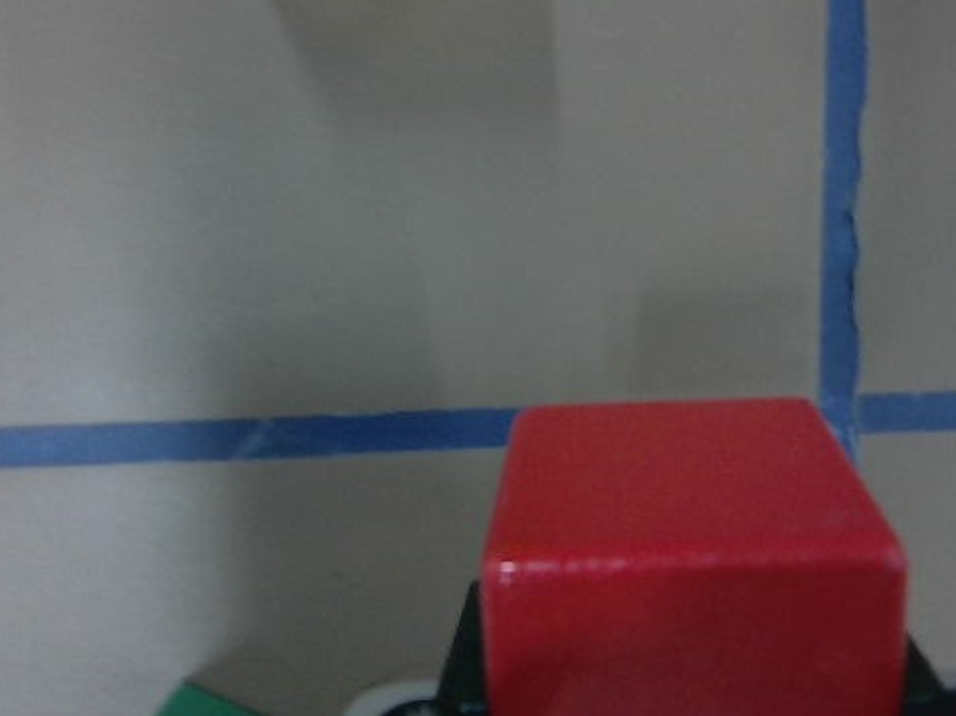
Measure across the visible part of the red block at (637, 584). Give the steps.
Actual size ≈ 4.9 cm
Edge pixels: (483, 584), (905, 584)
Size in the image = 905 - 483 = 422 px
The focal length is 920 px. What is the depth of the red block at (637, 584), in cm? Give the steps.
Distance = focal length × actual size / size in the image = 920 × 4.9 / 422 = 10.7 cm
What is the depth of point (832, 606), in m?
0.107
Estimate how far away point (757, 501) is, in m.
0.118
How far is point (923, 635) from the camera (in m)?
0.230
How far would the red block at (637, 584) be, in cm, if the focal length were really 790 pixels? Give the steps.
Distance = focal length × actual size / size in the image = 790 × 4.9 / 422 = 9.2 cm
